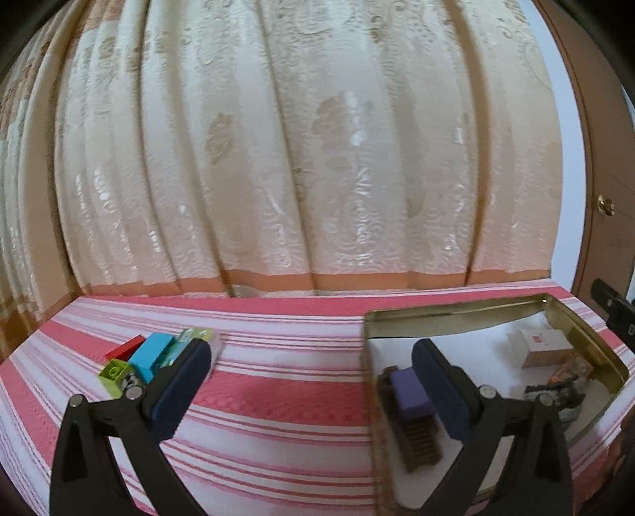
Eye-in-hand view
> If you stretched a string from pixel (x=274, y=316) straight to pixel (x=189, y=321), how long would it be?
13.4 centimeters.
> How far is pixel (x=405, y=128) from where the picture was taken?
29.8 centimeters.
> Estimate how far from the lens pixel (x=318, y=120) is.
29.0 centimeters.
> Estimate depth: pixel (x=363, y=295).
38.3 centimeters.
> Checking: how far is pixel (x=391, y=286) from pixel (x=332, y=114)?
28.0 centimeters.
